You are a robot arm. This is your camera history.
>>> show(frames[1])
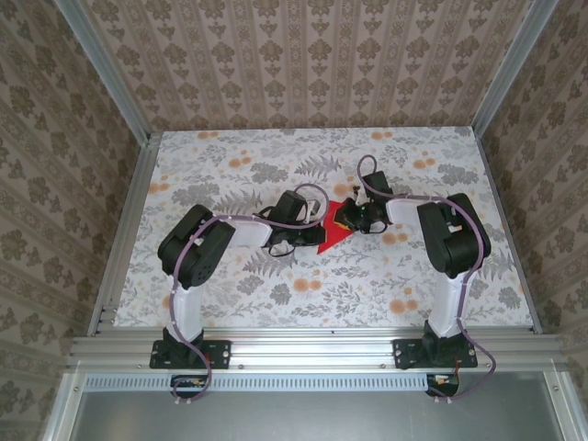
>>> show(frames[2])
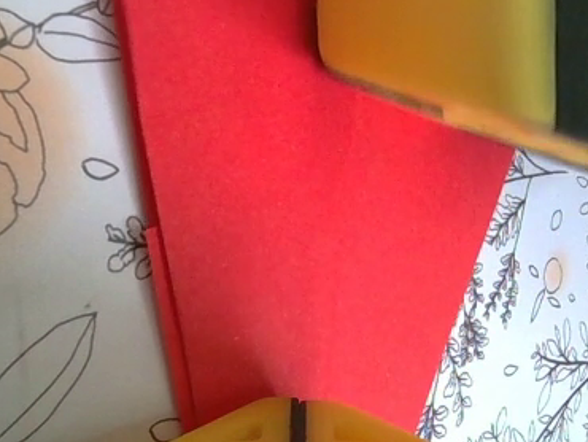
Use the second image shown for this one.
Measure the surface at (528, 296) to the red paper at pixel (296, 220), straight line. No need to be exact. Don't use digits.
eight centimetres
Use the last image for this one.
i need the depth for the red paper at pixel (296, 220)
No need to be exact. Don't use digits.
ten centimetres
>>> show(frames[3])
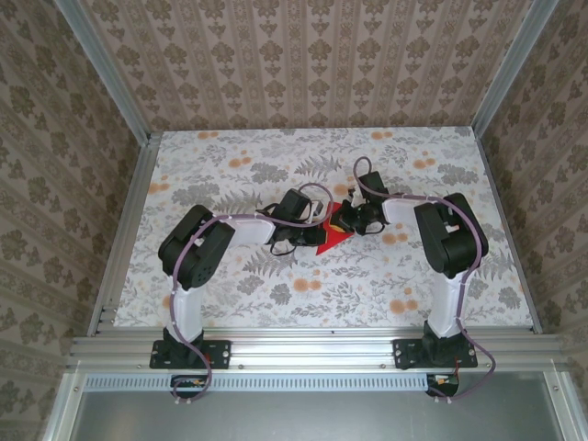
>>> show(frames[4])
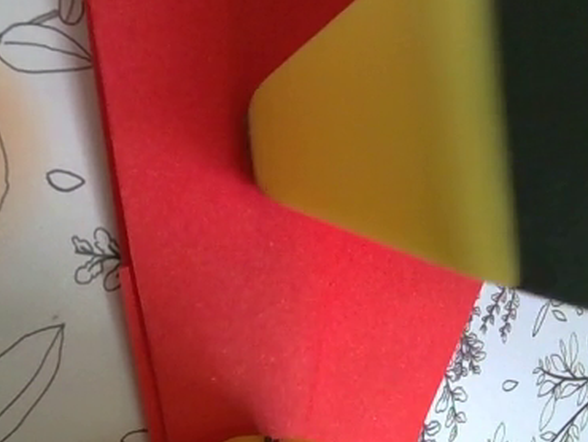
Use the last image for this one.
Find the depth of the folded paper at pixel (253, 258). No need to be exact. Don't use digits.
nine centimetres
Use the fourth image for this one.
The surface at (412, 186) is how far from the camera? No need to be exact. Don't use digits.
six centimetres
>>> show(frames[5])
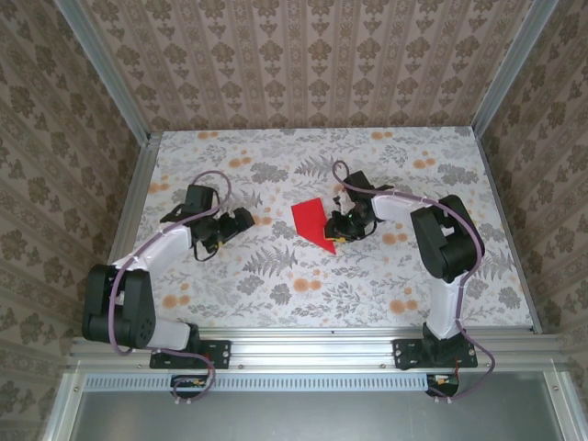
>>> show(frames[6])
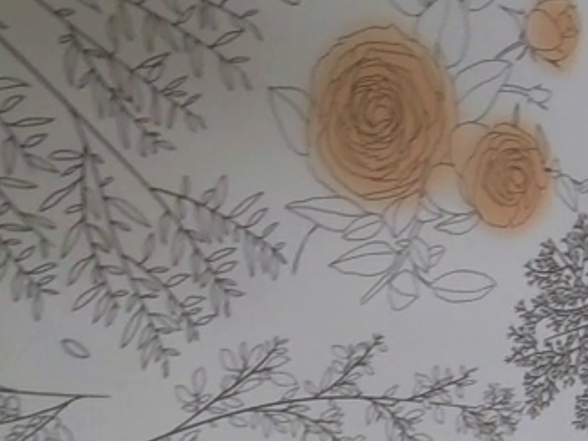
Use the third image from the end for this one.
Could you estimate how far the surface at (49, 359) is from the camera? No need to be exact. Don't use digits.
eight centimetres
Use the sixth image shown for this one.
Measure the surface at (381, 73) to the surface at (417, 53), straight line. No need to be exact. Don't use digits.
one centimetre
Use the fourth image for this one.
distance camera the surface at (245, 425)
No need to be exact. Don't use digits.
nine centimetres
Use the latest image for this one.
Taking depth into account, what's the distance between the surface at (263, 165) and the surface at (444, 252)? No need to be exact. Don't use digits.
five centimetres
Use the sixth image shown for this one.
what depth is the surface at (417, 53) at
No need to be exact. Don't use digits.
seventeen centimetres
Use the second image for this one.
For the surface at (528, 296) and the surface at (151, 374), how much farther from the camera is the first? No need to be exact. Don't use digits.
six centimetres
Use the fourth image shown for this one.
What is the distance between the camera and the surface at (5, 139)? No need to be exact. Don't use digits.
seven centimetres
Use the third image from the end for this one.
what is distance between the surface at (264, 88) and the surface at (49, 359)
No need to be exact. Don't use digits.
four centimetres
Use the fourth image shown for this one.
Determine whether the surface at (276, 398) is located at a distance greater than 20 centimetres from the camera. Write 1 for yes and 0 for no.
0
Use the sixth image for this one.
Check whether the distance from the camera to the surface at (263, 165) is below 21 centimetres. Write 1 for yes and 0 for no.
1
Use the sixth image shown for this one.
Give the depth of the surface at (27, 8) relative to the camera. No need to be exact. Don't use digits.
thirteen centimetres
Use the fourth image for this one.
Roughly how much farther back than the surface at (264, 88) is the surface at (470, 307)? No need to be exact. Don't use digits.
four centimetres
